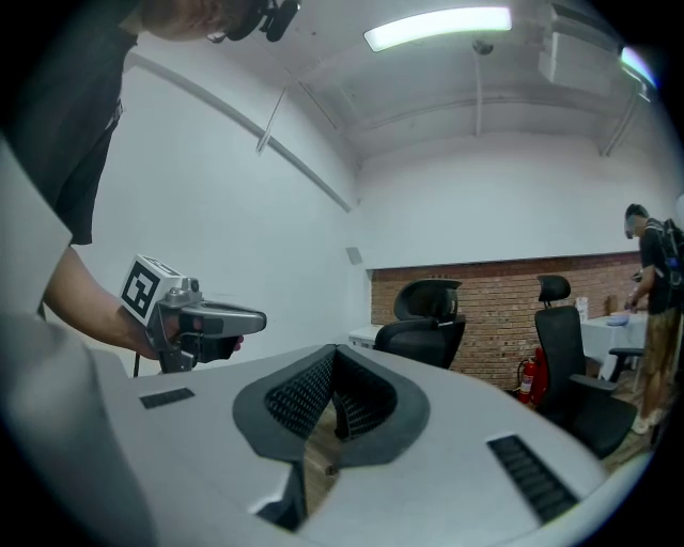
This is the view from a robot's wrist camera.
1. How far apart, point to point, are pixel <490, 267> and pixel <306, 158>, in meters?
around 2.14 metres
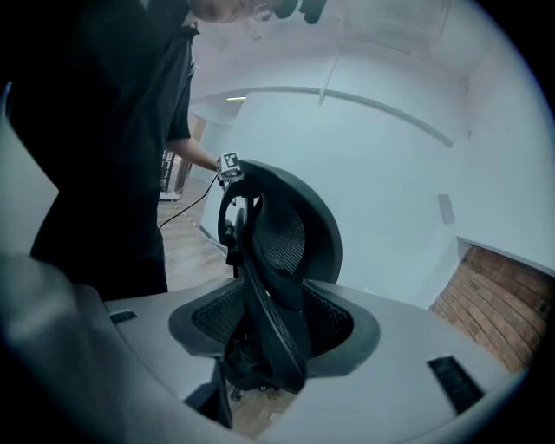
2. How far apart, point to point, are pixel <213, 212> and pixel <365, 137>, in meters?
around 1.96 metres
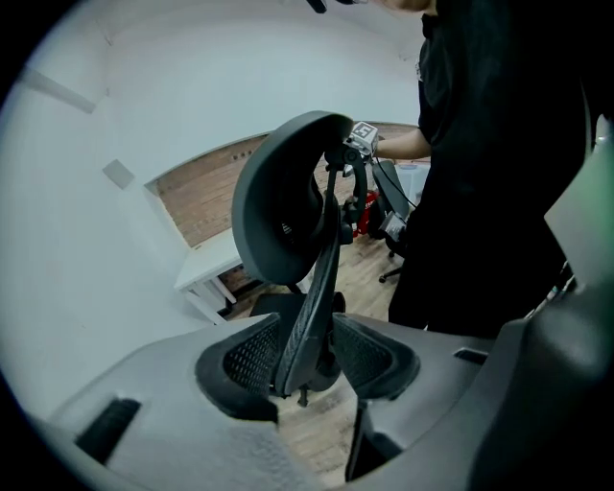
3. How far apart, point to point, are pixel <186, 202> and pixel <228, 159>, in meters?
around 0.53 metres
